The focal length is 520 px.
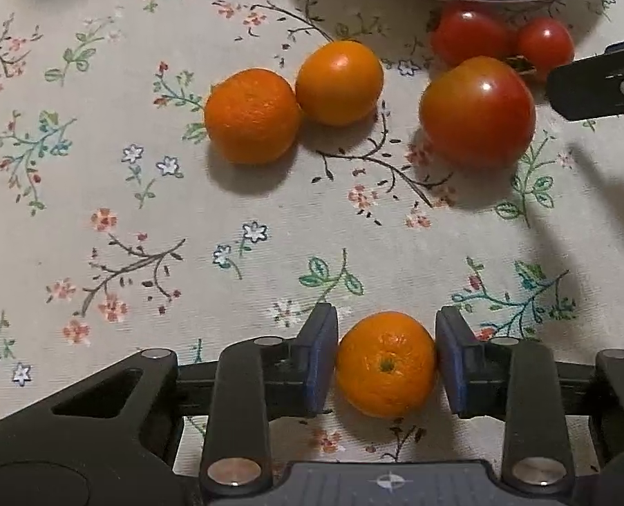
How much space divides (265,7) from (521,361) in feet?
0.66

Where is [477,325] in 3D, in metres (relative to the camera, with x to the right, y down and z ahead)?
(0.058, 0.027, 0.176)

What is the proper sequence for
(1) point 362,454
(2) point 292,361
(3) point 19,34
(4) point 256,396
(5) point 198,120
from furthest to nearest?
(3) point 19,34
(5) point 198,120
(1) point 362,454
(2) point 292,361
(4) point 256,396

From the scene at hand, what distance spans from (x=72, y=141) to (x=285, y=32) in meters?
0.11

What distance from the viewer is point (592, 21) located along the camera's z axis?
0.21 meters

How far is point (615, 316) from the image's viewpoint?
172 millimetres

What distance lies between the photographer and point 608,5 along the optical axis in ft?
0.70

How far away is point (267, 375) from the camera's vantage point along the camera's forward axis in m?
0.11

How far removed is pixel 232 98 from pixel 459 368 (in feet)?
0.40

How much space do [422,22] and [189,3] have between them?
0.379 ft

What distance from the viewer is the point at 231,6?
0.23m

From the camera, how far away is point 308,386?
10.6 cm

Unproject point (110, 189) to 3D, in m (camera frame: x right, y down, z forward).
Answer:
(-0.084, -0.024, 0.202)

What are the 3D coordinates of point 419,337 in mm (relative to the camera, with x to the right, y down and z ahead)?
(30, 24, 144)

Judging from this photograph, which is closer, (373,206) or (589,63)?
(589,63)

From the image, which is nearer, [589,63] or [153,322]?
[589,63]

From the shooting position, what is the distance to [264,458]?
7.0 centimetres

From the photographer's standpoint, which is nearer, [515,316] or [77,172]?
[515,316]

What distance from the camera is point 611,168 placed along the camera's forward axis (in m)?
0.19

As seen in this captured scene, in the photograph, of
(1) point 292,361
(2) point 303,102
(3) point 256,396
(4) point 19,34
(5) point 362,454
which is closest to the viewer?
(3) point 256,396

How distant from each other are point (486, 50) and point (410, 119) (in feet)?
0.14

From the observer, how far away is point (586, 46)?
207 millimetres

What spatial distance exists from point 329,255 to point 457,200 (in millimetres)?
53
